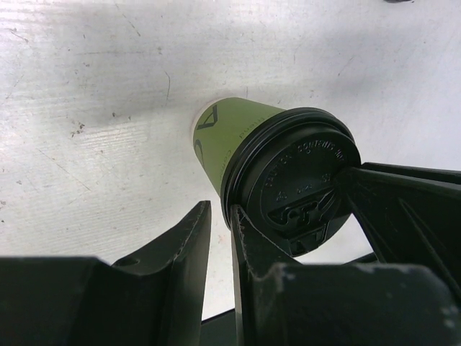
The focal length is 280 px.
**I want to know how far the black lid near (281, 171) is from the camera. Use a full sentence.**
From the lens, the black lid near (281, 171) is about 14.4 cm away.

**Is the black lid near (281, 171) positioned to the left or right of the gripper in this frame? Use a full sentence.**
For alignment with the black lid near (281, 171), the direction of travel is right.

